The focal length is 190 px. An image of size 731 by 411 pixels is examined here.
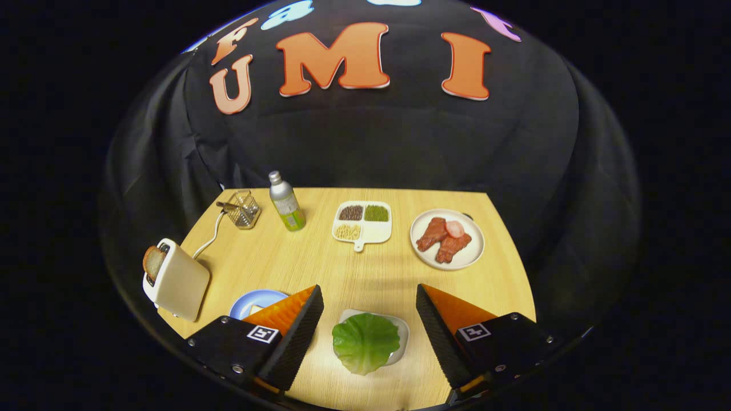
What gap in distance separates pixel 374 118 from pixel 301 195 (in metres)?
0.395

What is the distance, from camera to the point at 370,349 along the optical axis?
23.3 centimetres

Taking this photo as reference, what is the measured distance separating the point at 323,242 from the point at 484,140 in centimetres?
64.1

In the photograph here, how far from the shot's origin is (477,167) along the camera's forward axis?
59.7 centimetres

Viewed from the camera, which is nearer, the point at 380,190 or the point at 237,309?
the point at 237,309

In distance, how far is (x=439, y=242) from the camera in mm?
452

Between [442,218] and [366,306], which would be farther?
[442,218]

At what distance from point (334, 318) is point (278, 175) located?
38.6 centimetres

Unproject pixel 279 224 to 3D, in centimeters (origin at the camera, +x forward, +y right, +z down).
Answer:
(53.0, -28.4, 4.1)

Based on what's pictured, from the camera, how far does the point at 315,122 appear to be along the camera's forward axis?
548 mm

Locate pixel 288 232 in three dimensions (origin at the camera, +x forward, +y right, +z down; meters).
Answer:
(0.505, -0.240, 0.065)

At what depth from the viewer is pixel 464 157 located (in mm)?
581

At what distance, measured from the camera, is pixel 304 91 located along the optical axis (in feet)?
1.498

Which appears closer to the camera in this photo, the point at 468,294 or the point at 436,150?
the point at 468,294

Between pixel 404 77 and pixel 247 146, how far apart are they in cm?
69.5

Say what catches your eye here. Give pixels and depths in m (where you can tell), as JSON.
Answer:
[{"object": "wire basket", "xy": [243, 208]}, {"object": "small white tray", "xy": [402, 334], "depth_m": 0.279}, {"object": "white plate", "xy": [474, 250], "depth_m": 0.409}, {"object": "blue plate", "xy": [254, 301], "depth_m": 0.314}, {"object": "white divided dish", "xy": [381, 232], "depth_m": 0.486}, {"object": "cream toaster", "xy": [178, 281]}]

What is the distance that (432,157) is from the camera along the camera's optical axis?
23.78 inches

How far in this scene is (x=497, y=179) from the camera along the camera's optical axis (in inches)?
24.21
